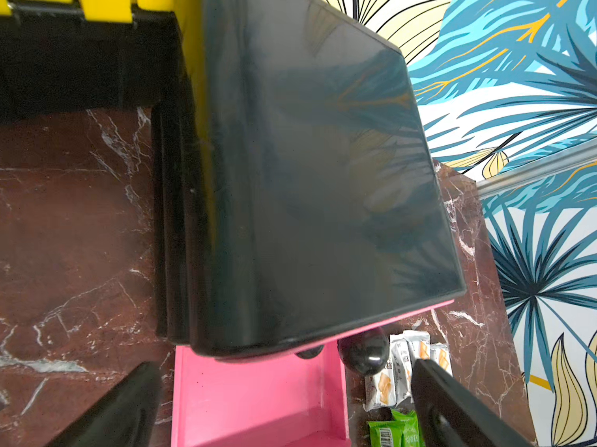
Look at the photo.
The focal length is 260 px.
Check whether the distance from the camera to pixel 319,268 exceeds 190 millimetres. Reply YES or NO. NO
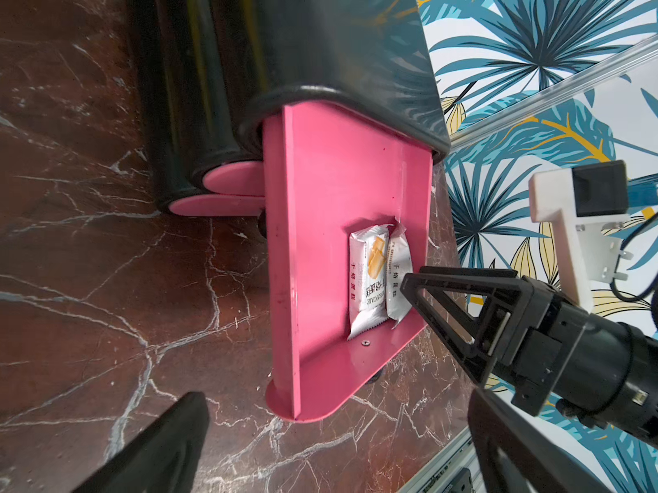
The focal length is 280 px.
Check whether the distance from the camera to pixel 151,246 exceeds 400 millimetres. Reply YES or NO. NO
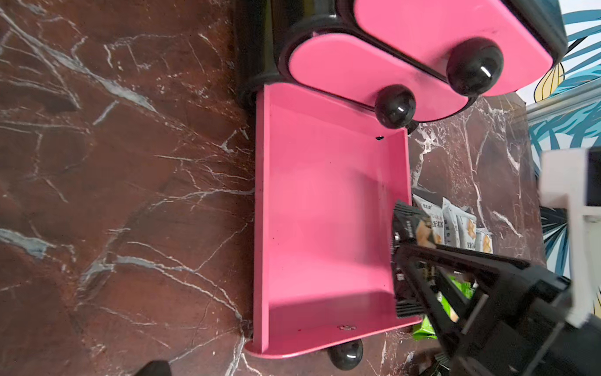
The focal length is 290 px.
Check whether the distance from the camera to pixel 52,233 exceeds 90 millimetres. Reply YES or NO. YES
